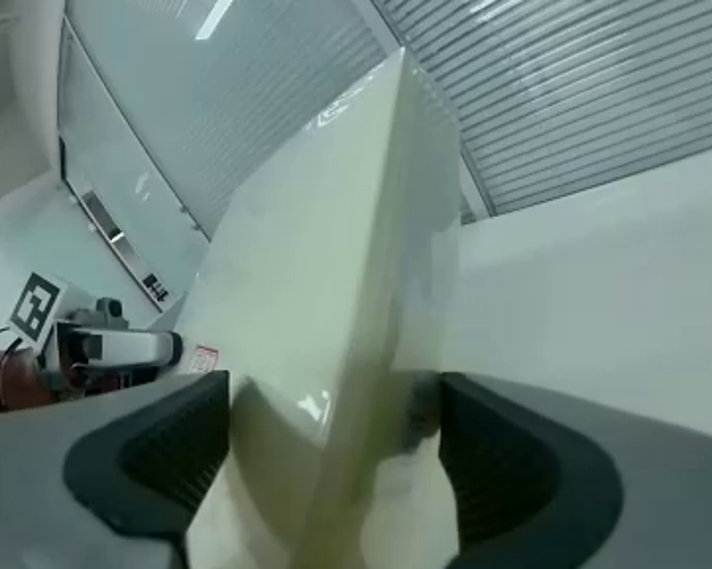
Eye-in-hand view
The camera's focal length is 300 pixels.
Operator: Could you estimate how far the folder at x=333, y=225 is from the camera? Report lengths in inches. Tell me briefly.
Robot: The camera sees the folder at x=333, y=225 at a depth of 4.3 in.
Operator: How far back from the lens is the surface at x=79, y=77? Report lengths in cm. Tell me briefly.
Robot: The camera sees the surface at x=79, y=77 at a depth of 86.3 cm.
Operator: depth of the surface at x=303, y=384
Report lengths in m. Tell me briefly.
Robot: The surface at x=303, y=384 is at a depth of 0.098 m.
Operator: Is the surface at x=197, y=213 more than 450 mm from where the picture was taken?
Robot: yep
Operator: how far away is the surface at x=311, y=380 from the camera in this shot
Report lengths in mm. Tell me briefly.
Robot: The z-distance from the camera to the surface at x=311, y=380 is 96 mm.
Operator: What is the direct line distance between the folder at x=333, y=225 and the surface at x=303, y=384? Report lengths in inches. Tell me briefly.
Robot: The folder at x=333, y=225 and the surface at x=303, y=384 sit about 2.3 in from each other.
